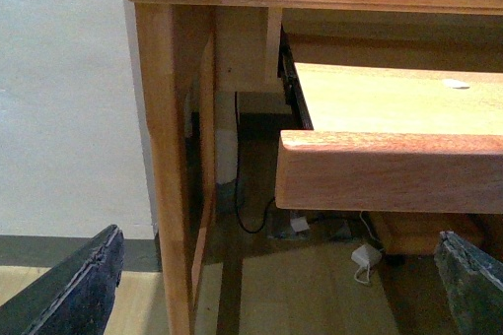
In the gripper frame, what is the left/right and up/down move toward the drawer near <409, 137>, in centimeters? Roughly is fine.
9 centimeters to the right / 3 centimeters down.

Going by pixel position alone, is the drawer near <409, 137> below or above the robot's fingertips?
Above.

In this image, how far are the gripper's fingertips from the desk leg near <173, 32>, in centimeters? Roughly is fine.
Approx. 34 centimeters.

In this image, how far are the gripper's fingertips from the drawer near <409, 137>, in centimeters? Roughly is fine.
Approx. 16 centimeters.

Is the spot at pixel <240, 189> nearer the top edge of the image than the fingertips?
Yes.

